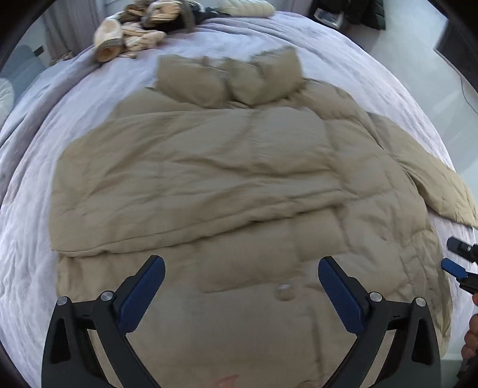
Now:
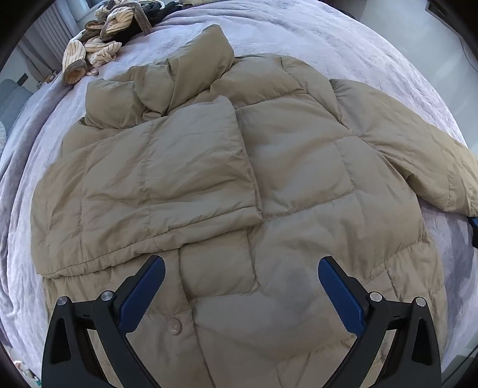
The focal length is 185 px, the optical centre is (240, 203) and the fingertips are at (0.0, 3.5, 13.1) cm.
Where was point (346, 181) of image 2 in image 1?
[387, 182]
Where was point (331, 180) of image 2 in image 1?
[379, 180]
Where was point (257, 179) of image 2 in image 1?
[339, 173]
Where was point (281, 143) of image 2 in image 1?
[347, 151]
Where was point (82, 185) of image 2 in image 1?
[162, 148]
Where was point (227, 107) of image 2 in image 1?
[316, 117]
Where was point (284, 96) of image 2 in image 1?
[345, 119]
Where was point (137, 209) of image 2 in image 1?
[251, 179]
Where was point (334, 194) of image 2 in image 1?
[382, 189]
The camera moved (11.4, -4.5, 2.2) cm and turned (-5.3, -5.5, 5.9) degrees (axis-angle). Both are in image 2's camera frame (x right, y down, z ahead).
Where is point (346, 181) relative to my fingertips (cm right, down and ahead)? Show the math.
Same point in image 1: (387, 182)
Lens distortion: too large to triangulate
Depth ≈ 14.1 cm
Right of the camera ≈ 9.2 cm
Down from the camera ≈ -1.9 cm
From the fingertips = (right, down, depth) − fingertips = (9.2, -1.9, 14.1) − (0.0, 3.5, 13.1) = (9.2, -5.4, 1.0) cm
Between the fingers? no
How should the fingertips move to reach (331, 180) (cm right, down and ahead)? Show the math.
Same point in image 1: (379, 180)
Lens distortion: too large to triangulate
Depth ≈ 14.4 cm
Right of the camera ≈ 7.8 cm
Down from the camera ≈ -2.0 cm
From the fingertips = (right, down, depth) − fingertips = (7.8, -2.0, 14.4) − (0.0, 3.5, 13.1) = (7.8, -5.5, 1.3) cm
Between the fingers? no
